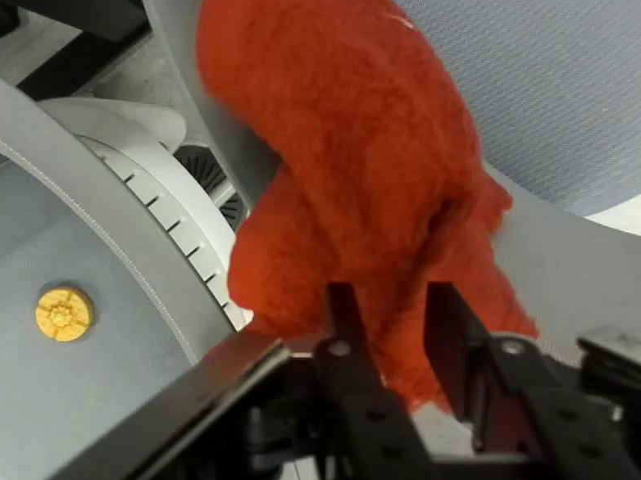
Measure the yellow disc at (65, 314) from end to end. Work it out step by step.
True size ≈ 7.4 cm
Edge pixels: (35, 314), (92, 314)
Apparent size = 92 - 35 = 57 px
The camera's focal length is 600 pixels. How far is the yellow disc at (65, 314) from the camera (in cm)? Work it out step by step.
Depth = focal length * true size / apparent size = 600 * 7.4 / 57 = 77.9 cm
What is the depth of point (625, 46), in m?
0.60
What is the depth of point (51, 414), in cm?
83.3
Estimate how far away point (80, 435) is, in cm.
83.5
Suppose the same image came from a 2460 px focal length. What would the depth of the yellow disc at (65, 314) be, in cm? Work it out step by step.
Depth = focal length * true size / apparent size = 2460 * 7.4 / 57 = 319.4 cm
